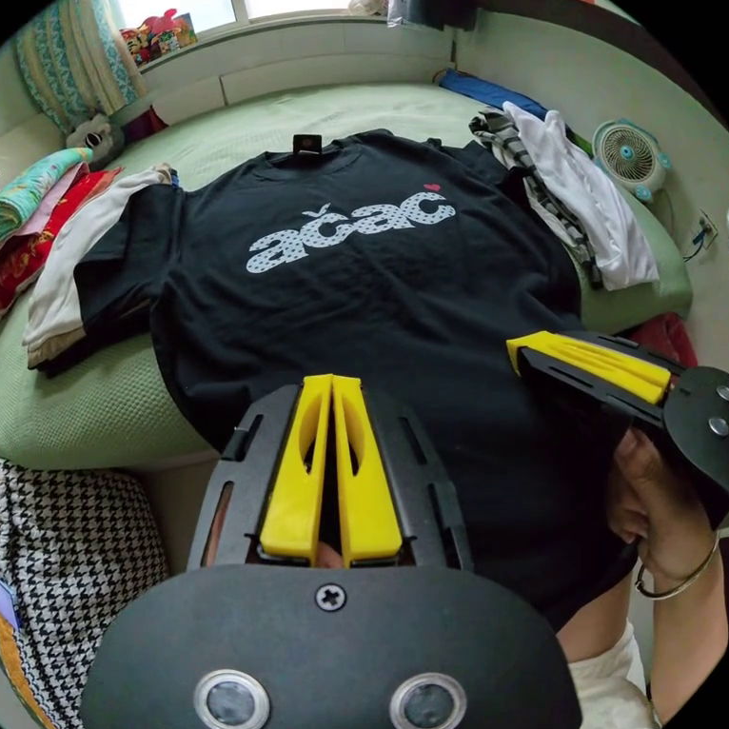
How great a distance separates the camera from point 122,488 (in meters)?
0.463

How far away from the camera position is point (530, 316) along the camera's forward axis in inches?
11.02

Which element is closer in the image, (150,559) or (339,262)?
(339,262)

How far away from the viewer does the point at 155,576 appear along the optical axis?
1.356 feet

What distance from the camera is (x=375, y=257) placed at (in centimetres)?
32.0

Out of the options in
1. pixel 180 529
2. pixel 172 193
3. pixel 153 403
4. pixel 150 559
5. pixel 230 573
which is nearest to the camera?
pixel 230 573

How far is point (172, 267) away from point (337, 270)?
0.239 meters

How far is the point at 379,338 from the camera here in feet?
0.903

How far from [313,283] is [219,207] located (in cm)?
27.4

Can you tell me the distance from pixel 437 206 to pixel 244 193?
1.081ft

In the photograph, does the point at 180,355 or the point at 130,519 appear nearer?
the point at 180,355

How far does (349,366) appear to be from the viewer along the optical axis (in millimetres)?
262

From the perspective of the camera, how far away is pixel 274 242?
346 millimetres

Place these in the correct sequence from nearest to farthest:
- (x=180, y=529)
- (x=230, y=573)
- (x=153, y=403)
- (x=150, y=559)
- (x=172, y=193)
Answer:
(x=230, y=573)
(x=153, y=403)
(x=172, y=193)
(x=150, y=559)
(x=180, y=529)

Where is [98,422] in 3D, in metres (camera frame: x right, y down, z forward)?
(-0.371, 0.068, 0.250)

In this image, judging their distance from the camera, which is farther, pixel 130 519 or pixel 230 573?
pixel 130 519

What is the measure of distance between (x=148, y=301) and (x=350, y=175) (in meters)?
0.386

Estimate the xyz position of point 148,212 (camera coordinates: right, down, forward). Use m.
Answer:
(-0.339, -0.264, 0.311)

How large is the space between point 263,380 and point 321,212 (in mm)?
274

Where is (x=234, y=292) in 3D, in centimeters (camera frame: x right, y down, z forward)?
(-16.2, -9.5, 31.0)

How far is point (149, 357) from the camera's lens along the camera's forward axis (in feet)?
0.922

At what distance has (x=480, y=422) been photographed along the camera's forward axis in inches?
8.20

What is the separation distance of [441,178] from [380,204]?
13.7 cm
